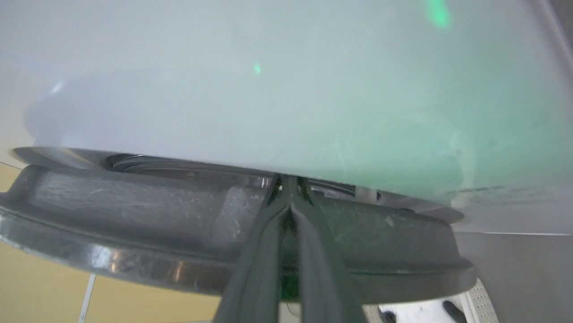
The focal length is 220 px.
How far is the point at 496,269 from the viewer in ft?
1.251

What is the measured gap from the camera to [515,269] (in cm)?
36.7

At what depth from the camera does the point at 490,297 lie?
1.167 feet

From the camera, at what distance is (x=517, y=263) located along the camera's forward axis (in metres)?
0.370

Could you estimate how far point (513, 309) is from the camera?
1.123 feet

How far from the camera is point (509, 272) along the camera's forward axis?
0.369 m

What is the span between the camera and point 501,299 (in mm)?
353
